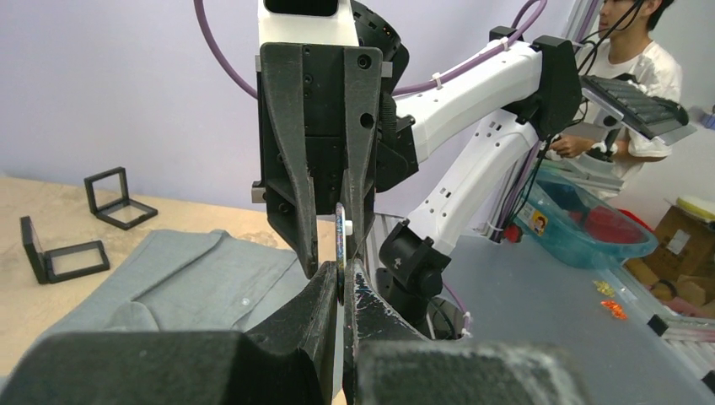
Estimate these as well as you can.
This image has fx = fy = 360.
- sensor-to-point (31, 74) distance (cm): 63.0
- the pale button at (245, 301) range from camera (cm): 51.4
- farther of point (380, 196) and point (258, 192): point (380, 196)
